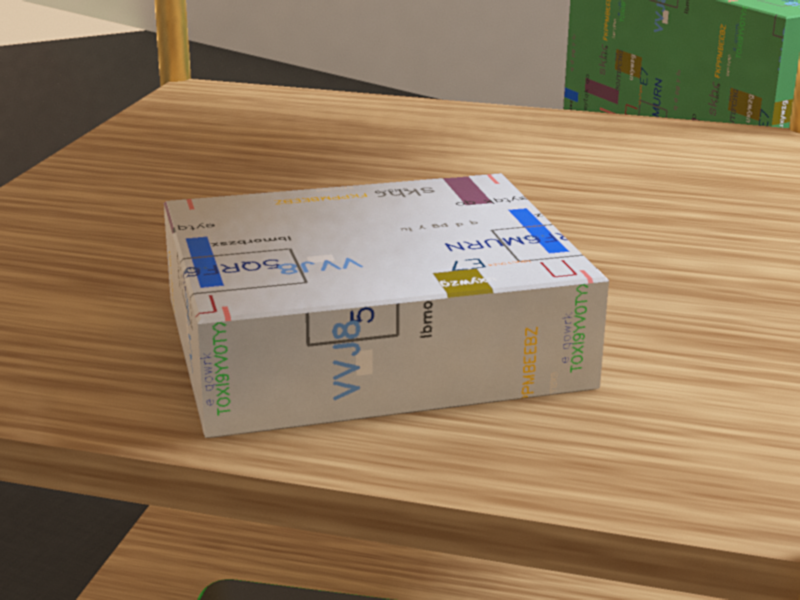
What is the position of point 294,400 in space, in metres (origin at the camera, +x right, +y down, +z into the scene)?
(-0.024, 0.022, 0.288)

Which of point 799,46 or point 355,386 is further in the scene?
point 799,46

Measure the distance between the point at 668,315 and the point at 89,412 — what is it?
0.503 feet

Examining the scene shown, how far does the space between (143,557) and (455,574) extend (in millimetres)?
133

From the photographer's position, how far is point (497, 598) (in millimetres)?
526

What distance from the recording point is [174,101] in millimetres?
525

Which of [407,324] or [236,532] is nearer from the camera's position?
[407,324]

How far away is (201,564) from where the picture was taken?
1.788 ft

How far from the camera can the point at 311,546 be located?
21.93 inches

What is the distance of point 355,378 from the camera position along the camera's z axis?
0.289 m

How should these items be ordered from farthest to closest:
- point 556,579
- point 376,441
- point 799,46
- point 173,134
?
point 799,46 → point 556,579 → point 173,134 → point 376,441

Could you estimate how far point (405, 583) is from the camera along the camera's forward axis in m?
0.534

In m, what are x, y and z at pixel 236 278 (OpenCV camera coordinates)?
(-0.037, -0.005, 0.294)

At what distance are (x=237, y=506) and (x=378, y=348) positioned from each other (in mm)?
46

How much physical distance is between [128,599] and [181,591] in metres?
0.021

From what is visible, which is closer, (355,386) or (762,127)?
(355,386)

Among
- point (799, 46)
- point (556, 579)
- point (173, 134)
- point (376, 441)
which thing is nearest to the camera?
point (376, 441)

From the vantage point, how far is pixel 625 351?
32.7 cm

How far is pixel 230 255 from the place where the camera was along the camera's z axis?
1.003 ft

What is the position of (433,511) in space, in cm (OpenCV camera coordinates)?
(0.7, 4.3, 26.4)

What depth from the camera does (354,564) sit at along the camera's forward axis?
546 millimetres

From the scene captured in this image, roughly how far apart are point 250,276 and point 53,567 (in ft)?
1.033

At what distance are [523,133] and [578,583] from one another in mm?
188
